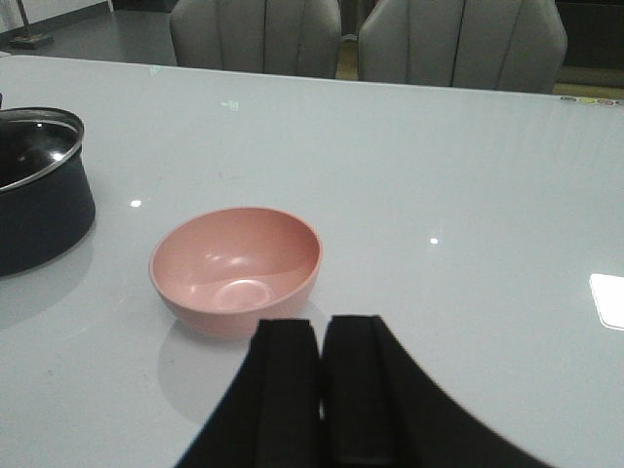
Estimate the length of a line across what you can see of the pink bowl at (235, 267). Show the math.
Real span ≈ 13.2 cm
Opposite edges: (165, 302), (316, 234)
Span in the image = √((316 - 165)² + (302 - 234)²) = 166 px
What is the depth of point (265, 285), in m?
0.43
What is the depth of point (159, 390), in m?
0.35
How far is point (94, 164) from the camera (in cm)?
63.4
